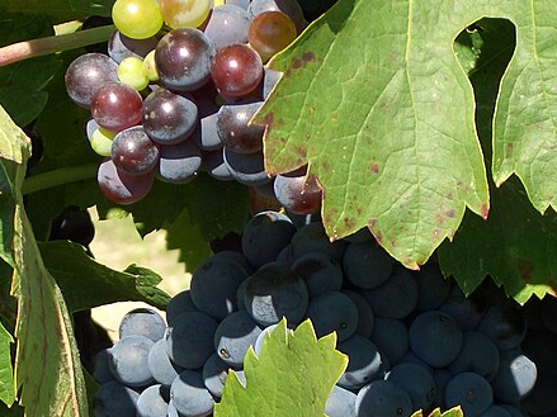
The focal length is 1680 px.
> What's the depth of the vine leaf at 48,382 in this frame?
A. 26.8cm B. 42.5cm
B.
> Depth to the single round grape at 184,60, please.
A. 43.0cm B. 13.5cm C. 7.6cm D. 24.1cm
A.
> I'd like the distance from the camera to the ripening grape cluster at 373,387.
A. 97.5cm B. 46.0cm C. 21.7cm
B.
